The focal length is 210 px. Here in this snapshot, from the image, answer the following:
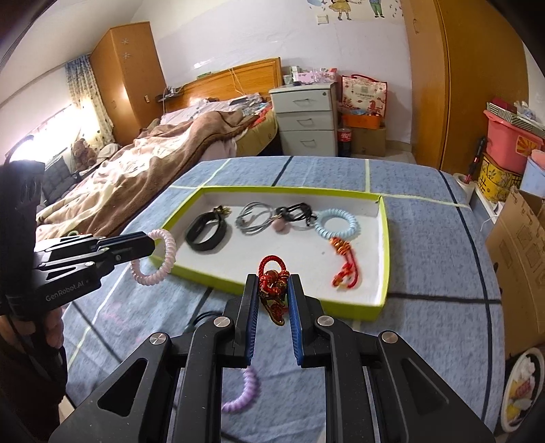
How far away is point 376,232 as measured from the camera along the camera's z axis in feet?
0.755

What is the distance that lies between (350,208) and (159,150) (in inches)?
44.67

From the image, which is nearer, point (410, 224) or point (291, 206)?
point (410, 224)

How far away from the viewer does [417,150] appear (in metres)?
1.180

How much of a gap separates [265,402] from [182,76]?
259.0 cm

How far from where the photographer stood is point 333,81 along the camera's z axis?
1191 mm

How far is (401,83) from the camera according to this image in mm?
1084

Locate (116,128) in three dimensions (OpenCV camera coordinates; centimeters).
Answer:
(-196.3, -127.5, 188.8)

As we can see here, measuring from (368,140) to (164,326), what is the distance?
163.3cm

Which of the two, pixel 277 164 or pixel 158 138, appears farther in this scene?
pixel 158 138

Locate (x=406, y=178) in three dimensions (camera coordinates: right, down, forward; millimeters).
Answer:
(232, -87, 299)

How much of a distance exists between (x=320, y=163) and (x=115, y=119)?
2747 millimetres

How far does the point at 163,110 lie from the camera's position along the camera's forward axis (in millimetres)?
1921

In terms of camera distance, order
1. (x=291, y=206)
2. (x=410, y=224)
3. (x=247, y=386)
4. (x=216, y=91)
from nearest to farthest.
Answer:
(x=247, y=386) < (x=410, y=224) < (x=291, y=206) < (x=216, y=91)

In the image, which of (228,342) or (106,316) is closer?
(228,342)

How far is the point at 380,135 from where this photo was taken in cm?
129.2

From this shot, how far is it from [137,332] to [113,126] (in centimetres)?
288.8

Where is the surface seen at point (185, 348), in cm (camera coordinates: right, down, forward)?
(-3.3, 4.5, 6.6)

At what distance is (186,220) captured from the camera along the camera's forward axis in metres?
0.308

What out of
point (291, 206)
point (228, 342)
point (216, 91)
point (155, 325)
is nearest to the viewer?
point (228, 342)

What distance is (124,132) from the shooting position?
1.886m

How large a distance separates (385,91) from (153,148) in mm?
1605

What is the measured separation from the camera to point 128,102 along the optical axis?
1539 mm
